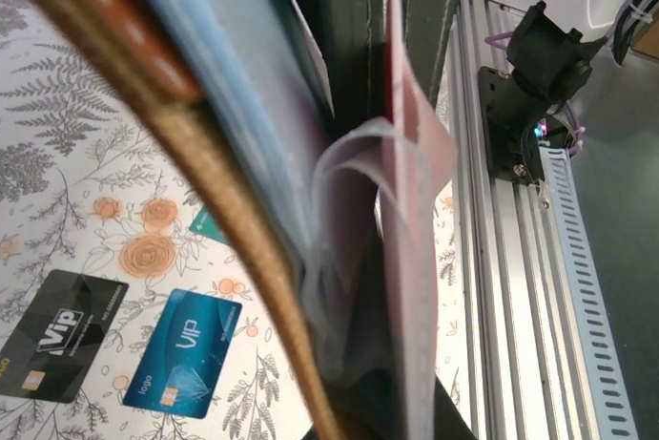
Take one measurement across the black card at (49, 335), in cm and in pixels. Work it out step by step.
Actual span ~ 5.5 cm
Opposite edges: (20, 321), (94, 357)
Apparent span = sqrt((94 - 20)**2 + (357 - 321)**2) = 82 px
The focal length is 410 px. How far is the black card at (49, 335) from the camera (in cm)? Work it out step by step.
Distance = focal length * actual span / apparent span = 410 * 5.5 / 82 = 27.5 cm
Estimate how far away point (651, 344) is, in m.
0.414
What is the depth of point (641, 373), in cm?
39.2
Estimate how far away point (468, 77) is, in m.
0.576
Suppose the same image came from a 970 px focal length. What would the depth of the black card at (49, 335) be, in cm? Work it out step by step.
Distance = focal length * actual span / apparent span = 970 * 5.5 / 82 = 65.1 cm
